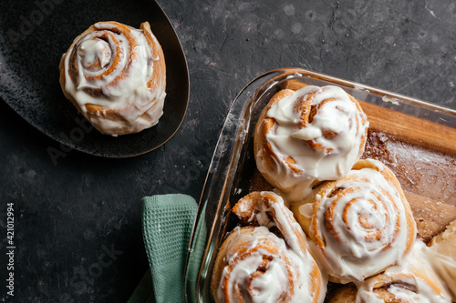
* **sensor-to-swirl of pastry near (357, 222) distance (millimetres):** 446
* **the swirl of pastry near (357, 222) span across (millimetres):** 88
